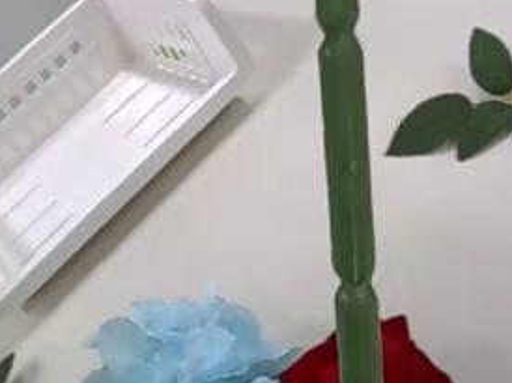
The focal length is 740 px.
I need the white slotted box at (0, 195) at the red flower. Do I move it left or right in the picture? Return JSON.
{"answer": "right"}
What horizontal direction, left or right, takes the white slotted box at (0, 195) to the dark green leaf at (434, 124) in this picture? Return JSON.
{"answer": "right"}
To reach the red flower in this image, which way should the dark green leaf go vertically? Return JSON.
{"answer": "down"}
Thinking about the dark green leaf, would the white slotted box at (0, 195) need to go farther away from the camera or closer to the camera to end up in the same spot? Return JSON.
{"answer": "closer"}
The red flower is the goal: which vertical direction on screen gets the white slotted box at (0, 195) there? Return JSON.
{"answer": "down"}
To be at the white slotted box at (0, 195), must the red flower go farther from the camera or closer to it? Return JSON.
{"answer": "farther"}
